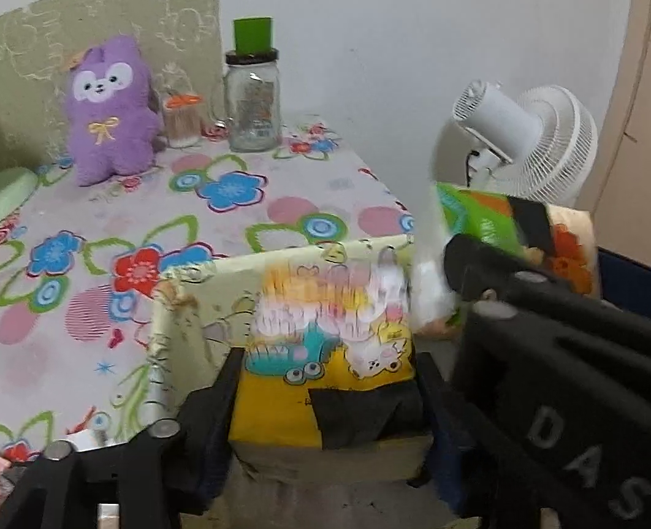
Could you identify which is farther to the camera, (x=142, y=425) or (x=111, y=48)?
(x=111, y=48)

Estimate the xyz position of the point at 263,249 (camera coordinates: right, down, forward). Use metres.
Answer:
(-0.057, -0.014, 0.350)

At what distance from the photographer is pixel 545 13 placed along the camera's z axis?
622 millimetres

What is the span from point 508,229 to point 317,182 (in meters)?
0.351

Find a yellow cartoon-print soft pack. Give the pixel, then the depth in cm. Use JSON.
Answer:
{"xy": [324, 360], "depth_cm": 10.1}

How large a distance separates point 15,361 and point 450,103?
0.842m

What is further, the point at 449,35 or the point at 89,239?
the point at 449,35

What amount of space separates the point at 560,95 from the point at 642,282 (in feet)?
2.156

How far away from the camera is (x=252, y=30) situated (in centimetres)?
41.0

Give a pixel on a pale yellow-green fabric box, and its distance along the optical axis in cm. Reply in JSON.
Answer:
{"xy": [183, 323], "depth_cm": 17.5}

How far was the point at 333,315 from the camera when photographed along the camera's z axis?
4.47 inches

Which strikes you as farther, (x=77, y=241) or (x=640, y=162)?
(x=640, y=162)

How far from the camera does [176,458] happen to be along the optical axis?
2.76 inches

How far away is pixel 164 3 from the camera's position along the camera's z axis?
44.1 centimetres

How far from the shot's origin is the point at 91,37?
0.425m

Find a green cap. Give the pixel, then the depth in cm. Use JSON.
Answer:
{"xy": [252, 35], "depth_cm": 41.5}

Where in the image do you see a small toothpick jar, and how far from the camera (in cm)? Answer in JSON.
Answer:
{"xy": [183, 117], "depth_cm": 50.0}

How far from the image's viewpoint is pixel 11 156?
477 mm

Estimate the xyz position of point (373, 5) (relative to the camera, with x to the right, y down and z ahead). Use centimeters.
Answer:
(8.4, -45.3, 54.7)

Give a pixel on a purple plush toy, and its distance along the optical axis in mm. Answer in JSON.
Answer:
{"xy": [113, 111], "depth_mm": 419}

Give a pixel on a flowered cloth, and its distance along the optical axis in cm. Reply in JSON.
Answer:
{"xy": [36, 292], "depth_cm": 29.2}

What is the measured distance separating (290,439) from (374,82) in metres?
0.689

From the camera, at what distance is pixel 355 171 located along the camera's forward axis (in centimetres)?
47.6
